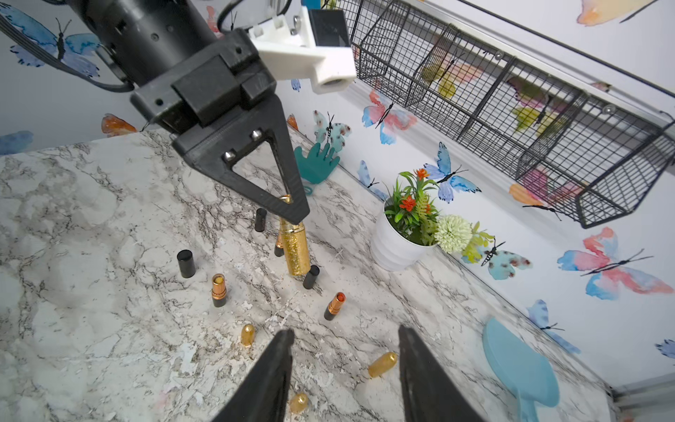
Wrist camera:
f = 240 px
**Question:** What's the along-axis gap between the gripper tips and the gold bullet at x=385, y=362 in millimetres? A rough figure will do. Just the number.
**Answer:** 146

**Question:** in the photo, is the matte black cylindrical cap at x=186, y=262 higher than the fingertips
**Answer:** yes

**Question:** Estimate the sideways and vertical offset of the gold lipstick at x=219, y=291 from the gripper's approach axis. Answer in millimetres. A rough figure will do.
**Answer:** left: 170, then down: 155

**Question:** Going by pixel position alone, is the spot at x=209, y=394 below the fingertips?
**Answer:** yes

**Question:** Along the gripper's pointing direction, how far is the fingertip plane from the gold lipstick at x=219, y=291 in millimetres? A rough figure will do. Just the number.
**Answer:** 184

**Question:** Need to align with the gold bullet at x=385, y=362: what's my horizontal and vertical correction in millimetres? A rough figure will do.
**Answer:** right: 64, then down: 241

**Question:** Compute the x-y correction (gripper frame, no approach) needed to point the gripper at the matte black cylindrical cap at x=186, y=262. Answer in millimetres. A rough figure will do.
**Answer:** left: 229, then down: 135

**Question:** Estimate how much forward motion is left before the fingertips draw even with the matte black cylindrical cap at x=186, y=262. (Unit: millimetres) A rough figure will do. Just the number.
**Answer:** 216

